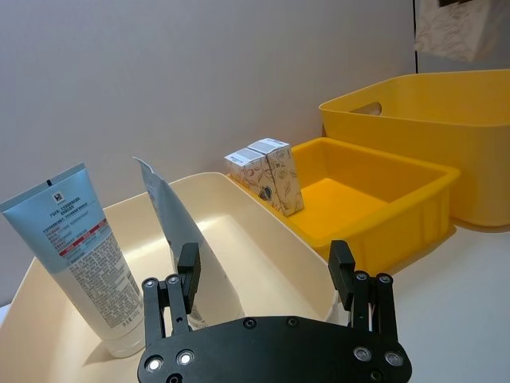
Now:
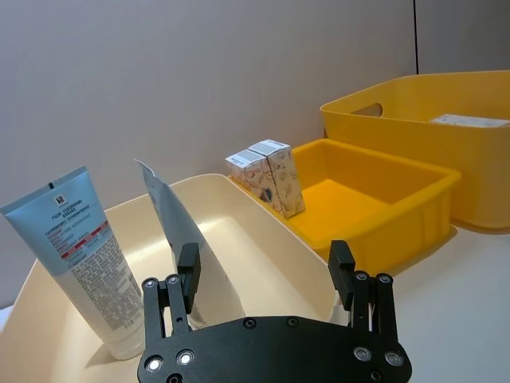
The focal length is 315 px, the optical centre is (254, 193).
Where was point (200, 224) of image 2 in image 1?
[199, 223]
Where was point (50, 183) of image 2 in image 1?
[48, 181]
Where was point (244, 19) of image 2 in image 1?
[243, 17]
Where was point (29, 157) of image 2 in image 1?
[27, 155]
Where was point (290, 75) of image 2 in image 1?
[289, 73]
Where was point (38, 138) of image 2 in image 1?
[36, 136]
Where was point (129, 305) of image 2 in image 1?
[127, 303]
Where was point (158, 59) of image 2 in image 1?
[157, 57]
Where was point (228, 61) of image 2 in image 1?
[227, 58]
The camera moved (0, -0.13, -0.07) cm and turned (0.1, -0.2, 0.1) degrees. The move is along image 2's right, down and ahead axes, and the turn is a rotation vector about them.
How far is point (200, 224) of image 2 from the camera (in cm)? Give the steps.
In image 1: (199, 223)
Lens distortion: small
With the camera's turn undone = (199, 223) rotated by (-0.1, 0.2, -0.1) degrees = (200, 224)
Parallax in x = 200 - 200 = 0 px, too small to triangulate
Depth: about 48.4 cm
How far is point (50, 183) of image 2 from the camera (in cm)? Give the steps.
In image 1: (48, 181)
Lens distortion: small
With the camera's turn undone = (48, 181) rotated by (-0.1, 0.2, -0.1) degrees = (50, 182)
Parallax in y = 182 - 183 = -1 px, too small to triangulate
Depth: about 24.7 cm
